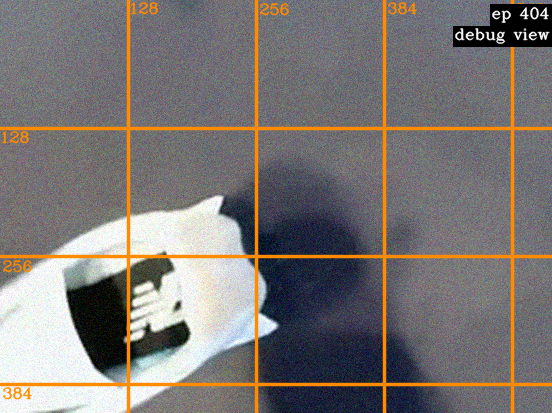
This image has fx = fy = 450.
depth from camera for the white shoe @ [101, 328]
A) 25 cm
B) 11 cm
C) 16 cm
A
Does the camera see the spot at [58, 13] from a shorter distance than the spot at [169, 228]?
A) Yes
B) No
B
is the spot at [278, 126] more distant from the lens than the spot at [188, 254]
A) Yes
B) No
A
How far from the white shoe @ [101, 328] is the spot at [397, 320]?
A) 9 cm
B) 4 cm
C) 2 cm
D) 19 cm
D
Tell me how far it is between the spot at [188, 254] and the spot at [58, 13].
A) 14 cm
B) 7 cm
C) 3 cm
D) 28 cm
D
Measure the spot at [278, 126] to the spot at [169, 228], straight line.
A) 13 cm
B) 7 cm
A
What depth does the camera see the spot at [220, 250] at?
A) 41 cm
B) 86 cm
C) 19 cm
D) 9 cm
C
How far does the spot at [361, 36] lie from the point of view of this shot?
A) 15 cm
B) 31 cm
B
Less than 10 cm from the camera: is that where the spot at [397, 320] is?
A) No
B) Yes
A
